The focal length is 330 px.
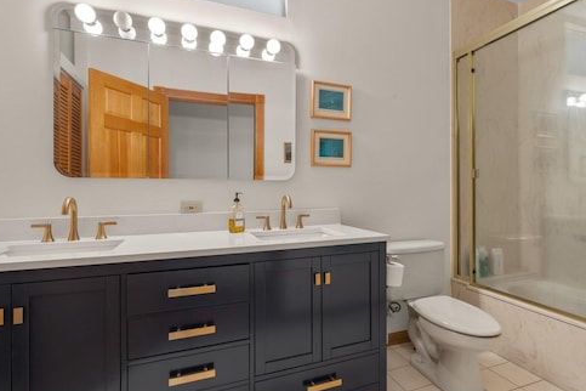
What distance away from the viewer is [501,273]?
2313mm

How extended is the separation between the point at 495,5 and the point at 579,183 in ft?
5.29

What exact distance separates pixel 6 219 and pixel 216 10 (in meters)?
1.49

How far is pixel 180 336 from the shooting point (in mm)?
1333

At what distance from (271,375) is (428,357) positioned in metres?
1.05

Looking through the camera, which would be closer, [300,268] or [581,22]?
[300,268]

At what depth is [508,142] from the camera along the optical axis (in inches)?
93.1

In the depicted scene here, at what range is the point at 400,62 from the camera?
233cm

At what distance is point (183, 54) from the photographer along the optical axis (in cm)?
183

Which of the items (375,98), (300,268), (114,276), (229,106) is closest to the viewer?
(114,276)

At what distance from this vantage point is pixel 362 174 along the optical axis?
87.8 inches

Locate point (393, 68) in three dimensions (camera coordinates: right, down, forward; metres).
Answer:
(0.73, -0.91, 2.31)

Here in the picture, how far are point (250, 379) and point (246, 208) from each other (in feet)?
2.96

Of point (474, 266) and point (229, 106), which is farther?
point (474, 266)

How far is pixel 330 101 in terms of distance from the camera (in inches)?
83.9

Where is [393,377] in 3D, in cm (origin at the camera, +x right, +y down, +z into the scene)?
(61, 110, 196)

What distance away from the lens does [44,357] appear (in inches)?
47.5

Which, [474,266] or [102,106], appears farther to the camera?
[474,266]

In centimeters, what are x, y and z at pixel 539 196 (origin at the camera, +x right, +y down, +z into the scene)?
(178, 0, 226)

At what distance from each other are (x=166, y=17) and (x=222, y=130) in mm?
665

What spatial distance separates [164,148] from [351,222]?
1.24 meters

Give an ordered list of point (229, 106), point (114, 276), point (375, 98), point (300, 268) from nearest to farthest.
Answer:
point (114, 276)
point (300, 268)
point (229, 106)
point (375, 98)

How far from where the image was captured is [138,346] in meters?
1.30
